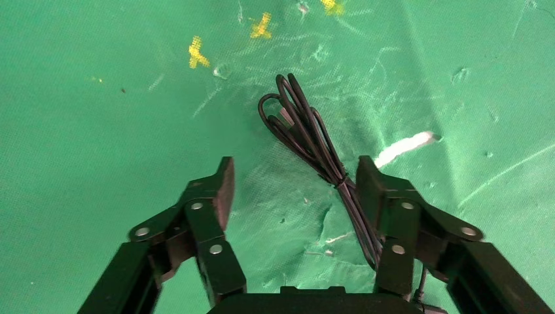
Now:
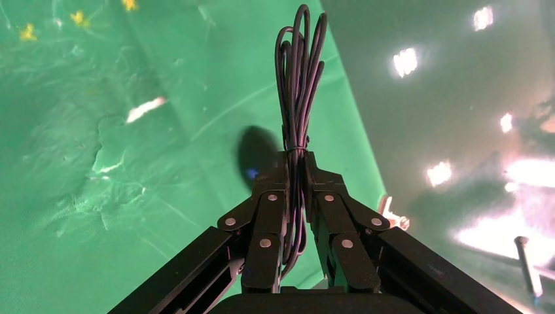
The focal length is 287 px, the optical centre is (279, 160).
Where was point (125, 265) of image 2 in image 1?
out of view
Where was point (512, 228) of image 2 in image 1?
out of view
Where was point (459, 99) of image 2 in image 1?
out of view
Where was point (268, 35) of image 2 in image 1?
out of view
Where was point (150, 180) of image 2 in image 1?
hidden
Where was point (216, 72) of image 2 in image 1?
[520, 92]
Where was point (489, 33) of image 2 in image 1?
out of view
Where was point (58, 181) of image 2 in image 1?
[268, 252]
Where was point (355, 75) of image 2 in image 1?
out of view
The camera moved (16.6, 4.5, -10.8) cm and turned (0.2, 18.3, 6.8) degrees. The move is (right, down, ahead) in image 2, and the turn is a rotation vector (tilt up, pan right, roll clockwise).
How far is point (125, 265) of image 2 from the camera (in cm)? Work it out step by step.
In image 1: out of view, so can't triangulate
Estimated depth ≈ 32.0 cm
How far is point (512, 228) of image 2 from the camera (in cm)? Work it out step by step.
In image 1: out of view, so can't triangulate
Estimated depth ≈ 61.7 cm
